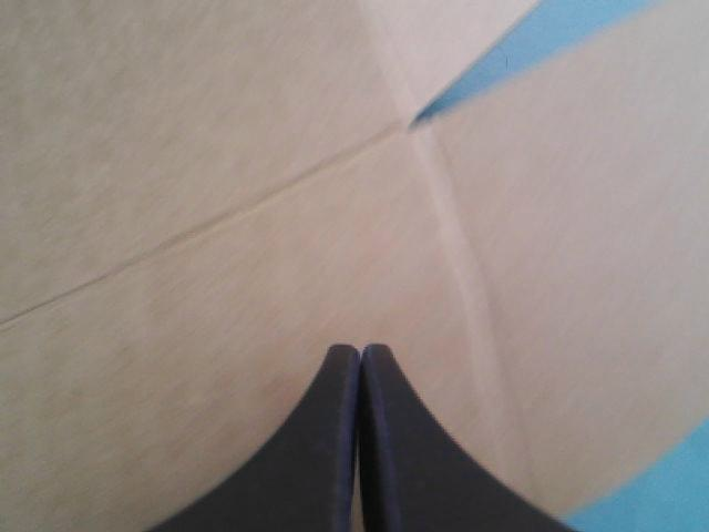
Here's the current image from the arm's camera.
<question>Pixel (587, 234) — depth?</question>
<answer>226 mm</answer>
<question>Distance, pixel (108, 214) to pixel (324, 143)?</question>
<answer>97 mm</answer>
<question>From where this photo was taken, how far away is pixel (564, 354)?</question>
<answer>208 mm</answer>
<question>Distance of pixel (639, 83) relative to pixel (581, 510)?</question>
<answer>184 mm</answer>
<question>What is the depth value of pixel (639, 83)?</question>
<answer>253 mm</answer>
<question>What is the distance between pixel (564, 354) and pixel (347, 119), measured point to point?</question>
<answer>134 mm</answer>
